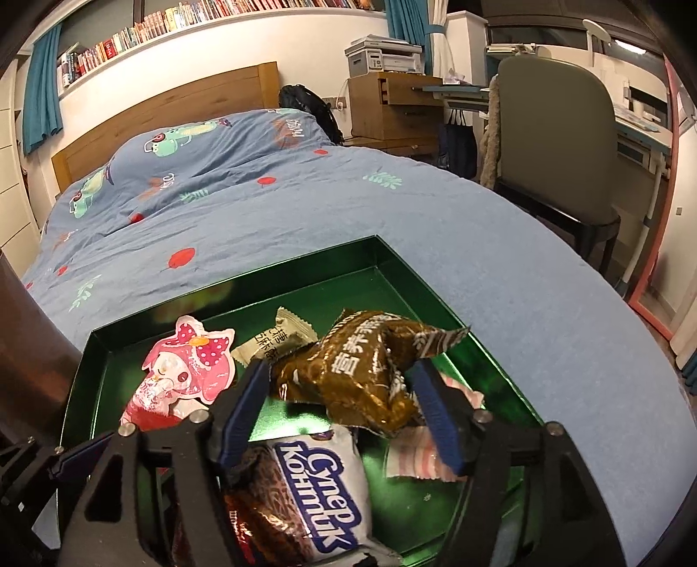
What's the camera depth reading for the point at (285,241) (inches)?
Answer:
About 11.7 inches.
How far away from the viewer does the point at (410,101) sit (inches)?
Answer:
About 45.5 inches.
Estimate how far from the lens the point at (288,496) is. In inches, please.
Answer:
About 3.0 inches.
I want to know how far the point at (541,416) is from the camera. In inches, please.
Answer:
About 4.5 inches.
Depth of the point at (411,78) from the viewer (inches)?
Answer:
About 43.7 inches.
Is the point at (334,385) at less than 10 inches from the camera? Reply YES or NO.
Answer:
YES.
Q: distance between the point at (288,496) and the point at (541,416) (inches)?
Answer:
About 5.7 inches.
